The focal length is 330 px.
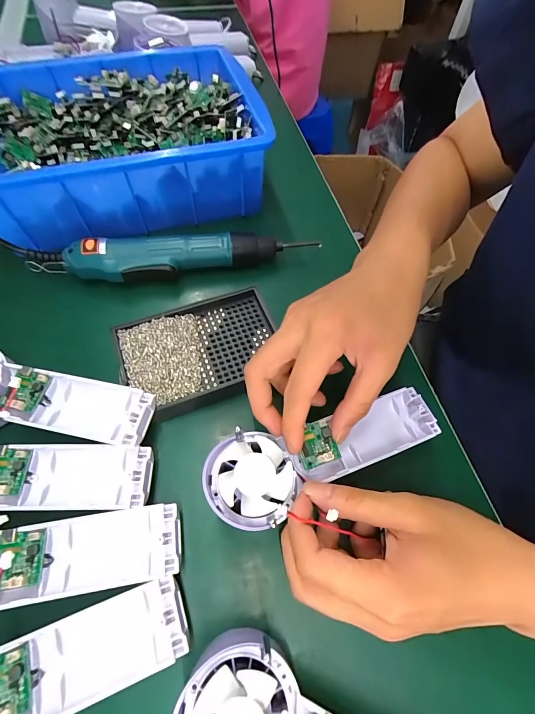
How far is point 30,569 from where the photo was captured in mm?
194

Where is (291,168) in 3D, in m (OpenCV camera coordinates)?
(0.032, -0.243, 0.436)

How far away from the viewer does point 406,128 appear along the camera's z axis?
1301 mm

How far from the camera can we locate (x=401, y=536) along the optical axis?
186 mm

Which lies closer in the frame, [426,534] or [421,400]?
[426,534]

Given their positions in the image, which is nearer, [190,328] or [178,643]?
[178,643]

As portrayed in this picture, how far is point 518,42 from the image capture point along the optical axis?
0.767 feet

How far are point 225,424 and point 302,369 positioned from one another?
111 millimetres

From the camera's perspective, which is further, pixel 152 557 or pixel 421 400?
pixel 421 400

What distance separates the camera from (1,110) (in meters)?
0.361

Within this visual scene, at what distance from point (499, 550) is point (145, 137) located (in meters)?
0.474

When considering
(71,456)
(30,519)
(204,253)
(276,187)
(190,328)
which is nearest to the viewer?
(30,519)

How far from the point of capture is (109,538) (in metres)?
0.212

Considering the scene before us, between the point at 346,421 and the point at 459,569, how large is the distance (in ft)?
0.324

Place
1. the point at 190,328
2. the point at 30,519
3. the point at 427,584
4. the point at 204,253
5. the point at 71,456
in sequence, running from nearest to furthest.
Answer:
the point at 427,584
the point at 30,519
the point at 71,456
the point at 190,328
the point at 204,253

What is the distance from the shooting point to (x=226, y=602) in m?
0.214

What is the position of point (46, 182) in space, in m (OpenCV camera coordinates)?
(-0.188, -0.148, 0.286)

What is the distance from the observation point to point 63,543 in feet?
0.694

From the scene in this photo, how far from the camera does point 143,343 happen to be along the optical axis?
0.279 metres

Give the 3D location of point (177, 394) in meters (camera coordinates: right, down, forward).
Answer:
(-0.072, 0.030, 0.263)

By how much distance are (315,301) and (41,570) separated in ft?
0.783

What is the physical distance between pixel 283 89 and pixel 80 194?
29.52 inches

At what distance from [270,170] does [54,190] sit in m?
0.244
